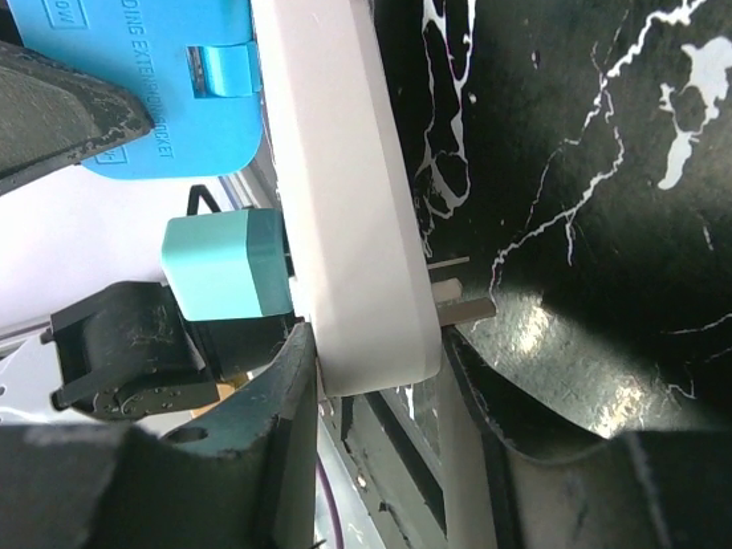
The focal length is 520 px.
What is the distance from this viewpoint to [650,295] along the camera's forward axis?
0.337 feet

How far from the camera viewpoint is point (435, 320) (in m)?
0.12

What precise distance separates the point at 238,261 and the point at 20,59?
9.0cm

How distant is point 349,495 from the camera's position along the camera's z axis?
0.42 metres

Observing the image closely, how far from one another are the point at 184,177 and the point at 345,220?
0.211 feet

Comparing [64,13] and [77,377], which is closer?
[64,13]

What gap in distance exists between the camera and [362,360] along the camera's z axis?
0.12m

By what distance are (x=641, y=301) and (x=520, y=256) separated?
37 mm

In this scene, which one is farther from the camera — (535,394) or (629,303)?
(535,394)

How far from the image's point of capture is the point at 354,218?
0.12 meters

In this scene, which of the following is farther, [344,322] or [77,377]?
[77,377]

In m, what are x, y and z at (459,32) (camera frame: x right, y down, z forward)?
(0.024, -0.063, 0.132)

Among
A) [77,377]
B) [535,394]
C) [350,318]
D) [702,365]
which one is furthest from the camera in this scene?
[77,377]

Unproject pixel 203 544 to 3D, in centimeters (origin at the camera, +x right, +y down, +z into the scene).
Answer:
(-1.8, 3.0, 5.8)

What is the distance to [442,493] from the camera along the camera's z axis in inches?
10.34

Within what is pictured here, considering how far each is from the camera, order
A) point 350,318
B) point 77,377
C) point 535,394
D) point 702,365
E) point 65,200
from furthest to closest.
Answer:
point 65,200, point 77,377, point 535,394, point 350,318, point 702,365

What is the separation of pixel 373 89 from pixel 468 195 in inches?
1.72

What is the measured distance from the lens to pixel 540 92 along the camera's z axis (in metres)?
0.11

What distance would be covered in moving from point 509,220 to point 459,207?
0.02m

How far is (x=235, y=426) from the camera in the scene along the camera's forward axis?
0.258 ft

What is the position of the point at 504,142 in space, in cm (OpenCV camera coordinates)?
(3.5, -3.3, 12.9)

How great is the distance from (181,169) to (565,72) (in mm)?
112

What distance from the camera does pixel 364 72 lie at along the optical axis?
0.13 m
